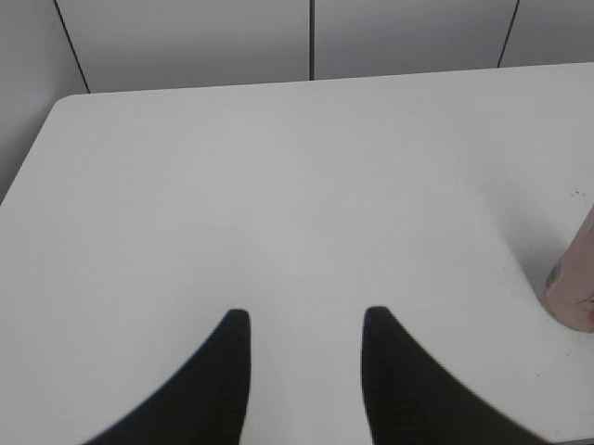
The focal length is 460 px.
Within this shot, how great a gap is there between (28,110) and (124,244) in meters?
0.210

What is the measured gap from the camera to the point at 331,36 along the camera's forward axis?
0.542 meters

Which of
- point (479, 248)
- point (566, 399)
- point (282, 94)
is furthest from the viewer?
point (282, 94)

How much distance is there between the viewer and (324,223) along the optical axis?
0.344m

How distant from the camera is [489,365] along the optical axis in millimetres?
261

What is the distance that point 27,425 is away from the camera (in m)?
0.241

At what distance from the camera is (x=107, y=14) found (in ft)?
1.626

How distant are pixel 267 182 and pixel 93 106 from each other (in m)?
0.220

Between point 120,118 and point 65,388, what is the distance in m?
0.277

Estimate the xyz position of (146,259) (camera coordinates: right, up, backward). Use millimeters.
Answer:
(-106, -36, -321)

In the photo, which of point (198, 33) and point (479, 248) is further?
point (198, 33)

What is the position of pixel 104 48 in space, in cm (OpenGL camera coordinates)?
(-21.7, 17.9, -51.8)

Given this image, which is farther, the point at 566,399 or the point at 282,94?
the point at 282,94

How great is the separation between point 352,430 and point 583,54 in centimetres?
59.0

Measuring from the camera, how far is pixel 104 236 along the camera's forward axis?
337 mm

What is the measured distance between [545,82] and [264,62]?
12.26 inches

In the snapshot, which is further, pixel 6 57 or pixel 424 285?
pixel 6 57

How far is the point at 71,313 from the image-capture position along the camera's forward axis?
0.951 feet

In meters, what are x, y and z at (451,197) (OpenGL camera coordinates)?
(0.122, 0.008, -0.362)

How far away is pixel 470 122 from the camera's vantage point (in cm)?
43.7

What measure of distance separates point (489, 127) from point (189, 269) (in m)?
0.303

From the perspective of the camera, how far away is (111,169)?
1.295ft

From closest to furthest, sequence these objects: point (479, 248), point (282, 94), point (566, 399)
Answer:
point (566, 399)
point (479, 248)
point (282, 94)
